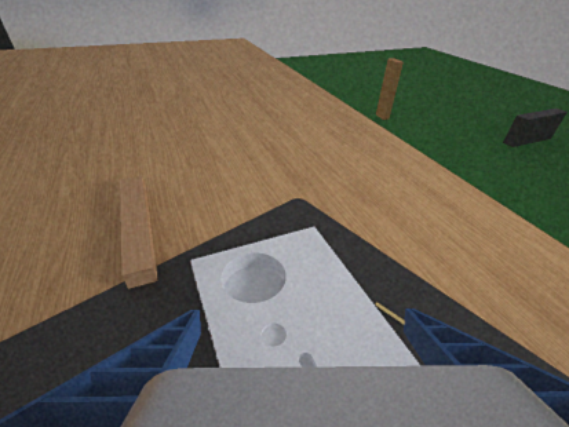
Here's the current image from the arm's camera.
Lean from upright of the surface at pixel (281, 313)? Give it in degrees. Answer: 90°
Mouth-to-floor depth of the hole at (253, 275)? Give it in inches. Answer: 0.7 in
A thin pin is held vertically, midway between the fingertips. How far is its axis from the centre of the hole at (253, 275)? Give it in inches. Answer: 4.1 in
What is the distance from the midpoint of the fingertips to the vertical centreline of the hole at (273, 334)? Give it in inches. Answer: 1.9 in
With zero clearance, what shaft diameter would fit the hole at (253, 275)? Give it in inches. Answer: 2.1 in
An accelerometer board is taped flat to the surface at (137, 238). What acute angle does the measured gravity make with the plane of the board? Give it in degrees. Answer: 90°
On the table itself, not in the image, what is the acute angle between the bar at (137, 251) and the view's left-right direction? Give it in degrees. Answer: 68°
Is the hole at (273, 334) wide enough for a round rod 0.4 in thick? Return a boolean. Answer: true
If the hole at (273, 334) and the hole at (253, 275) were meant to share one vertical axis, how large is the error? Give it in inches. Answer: 2.2 in
